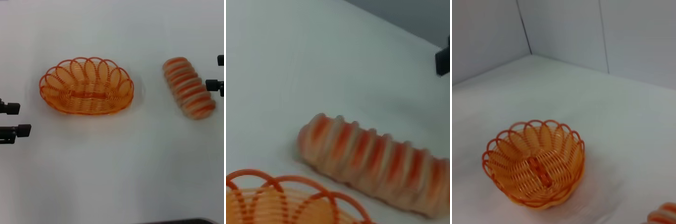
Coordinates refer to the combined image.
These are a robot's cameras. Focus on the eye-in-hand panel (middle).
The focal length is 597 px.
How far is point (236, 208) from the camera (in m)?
0.352
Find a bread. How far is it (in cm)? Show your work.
Location: (380, 164)
Edge pixels: (369, 196), (393, 139)
Apparent span = √((393 - 369)² + (196 - 139)²) = 62 px
True span ≈ 5.1 cm
Depth = focal length · true span / apparent span = 597 · 5.1 / 62 = 49.1 cm
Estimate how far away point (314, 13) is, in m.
0.775
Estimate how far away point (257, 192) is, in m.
0.357
